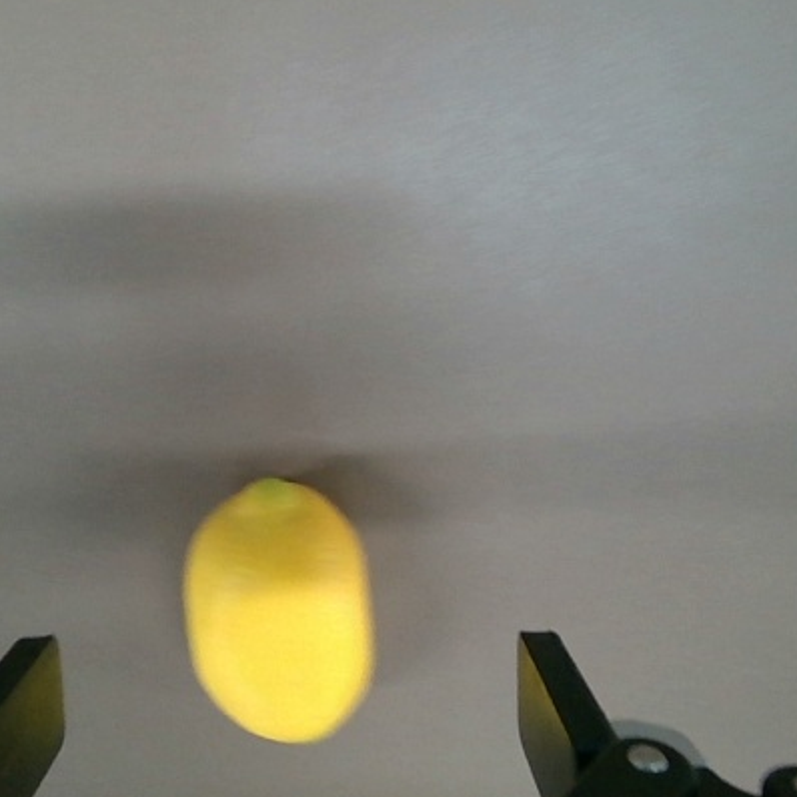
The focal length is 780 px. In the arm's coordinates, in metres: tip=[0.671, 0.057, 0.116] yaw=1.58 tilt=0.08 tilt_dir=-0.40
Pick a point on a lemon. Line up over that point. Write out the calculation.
Lemon: pixel (279, 613)
Spot straight below the gripper: (315, 485)
Offset right in the image ≈ -0.009 m
Offset up in the image ≈ -0.028 m
Image right, in the arm's axes = (cos(yaw), sin(yaw)) = (cos(1.58), sin(1.58)) = (-0.009, 1.000)
Image up, in the arm's axes = (-sin(yaw), cos(yaw)) = (-1.000, -0.009)
Move = offset right × image right + offset up × image up = -0.009 × (-0.009, 1.000) + (-0.028) × (-1.000, -0.009) = (0.028, -0.009) m
Target = tip + move = (0.671, 0.057) + (0.028, -0.009) = (0.699, 0.048) m
Distance to move = √(0.028² + (-0.009)²) = 0.029 m
Already lined up (within 0.02 m)? 0.029 ≥ 0.02, so no
